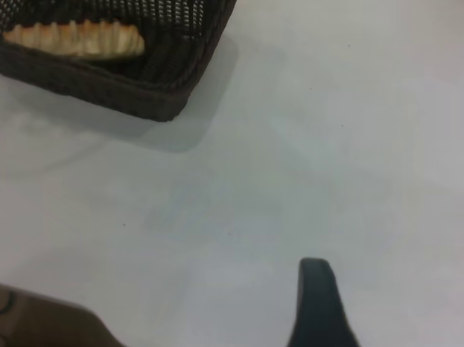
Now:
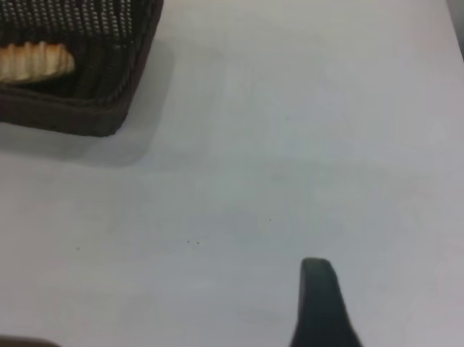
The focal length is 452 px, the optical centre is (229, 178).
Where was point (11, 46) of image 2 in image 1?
[87, 22]
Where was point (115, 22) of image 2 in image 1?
[187, 13]
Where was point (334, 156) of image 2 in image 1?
[387, 171]
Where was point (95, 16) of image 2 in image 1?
[169, 5]
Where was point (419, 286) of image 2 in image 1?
[458, 315]
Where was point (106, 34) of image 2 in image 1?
[177, 24]
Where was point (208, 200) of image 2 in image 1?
[254, 197]
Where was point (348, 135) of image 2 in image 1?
[405, 152]
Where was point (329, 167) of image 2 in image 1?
[380, 182]
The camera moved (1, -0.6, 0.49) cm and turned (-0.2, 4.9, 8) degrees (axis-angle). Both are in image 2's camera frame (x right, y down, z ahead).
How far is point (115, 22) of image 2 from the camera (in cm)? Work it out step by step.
Match in image 1: (187, 13)
Lens distortion: small
Without the rotation = (187, 13) rotated by (0.2, -4.9, -8) degrees = (124, 19)
Shift in x = 124 − 115 = 9 px, too small to triangulate
Depth by eye ≈ 58.3 cm
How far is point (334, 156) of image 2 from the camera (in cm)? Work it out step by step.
Match in image 1: (387, 171)
Lens distortion: small
Without the rotation = (387, 171) rotated by (0.2, -4.9, -8) degrees = (342, 151)
Shift in x = 342 − 334 = 8 px, too small to triangulate
Depth by eye ≈ 52.4 cm
